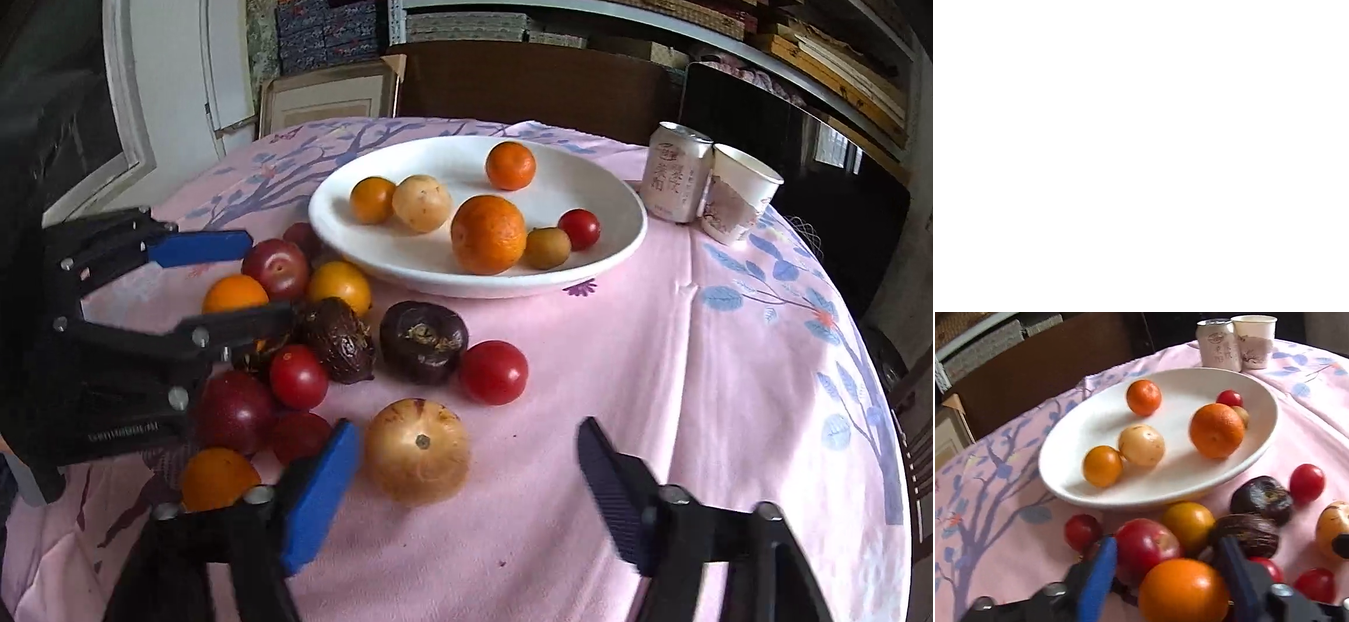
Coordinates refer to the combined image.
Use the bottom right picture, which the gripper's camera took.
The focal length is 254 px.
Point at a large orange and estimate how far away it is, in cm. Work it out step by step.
Pixel: (1215, 430)
Edges: (1198, 409), (1234, 452)
Apparent size = √((1234 - 1198)² + (452 - 409)²) = 56 px
Real size ≈ 4.7 cm
Depth = focal length × real size / apparent size = 254 × 4.7 / 56 = 21.3 cm
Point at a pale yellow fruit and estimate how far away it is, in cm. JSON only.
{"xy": [1342, 524], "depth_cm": 12.7}
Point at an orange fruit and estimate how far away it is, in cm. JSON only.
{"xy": [1183, 595], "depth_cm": 9.8}
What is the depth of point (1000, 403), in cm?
86.6
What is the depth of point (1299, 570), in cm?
14.1
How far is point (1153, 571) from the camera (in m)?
0.112
